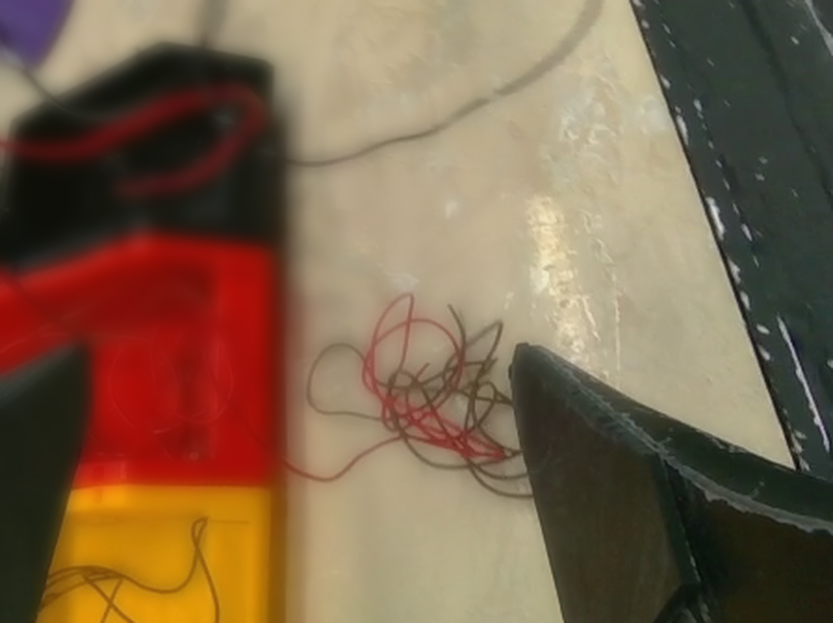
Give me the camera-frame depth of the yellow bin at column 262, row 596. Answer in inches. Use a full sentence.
Seen from the camera, the yellow bin at column 262, row 596 lies at a depth of 12.8 inches.
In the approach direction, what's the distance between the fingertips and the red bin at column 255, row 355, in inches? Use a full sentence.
Along where the gripper points, the separation between its tips and the red bin at column 255, row 355 is 4.7 inches.
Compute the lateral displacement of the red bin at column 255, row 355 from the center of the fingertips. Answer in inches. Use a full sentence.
The horizontal offset in the image from the tool tip to the red bin at column 255, row 355 is 1.3 inches to the left.
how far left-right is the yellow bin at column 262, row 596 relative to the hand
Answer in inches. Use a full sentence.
Compared with the fingertips, the yellow bin at column 262, row 596 sits off to the side by 1.0 inches to the left.
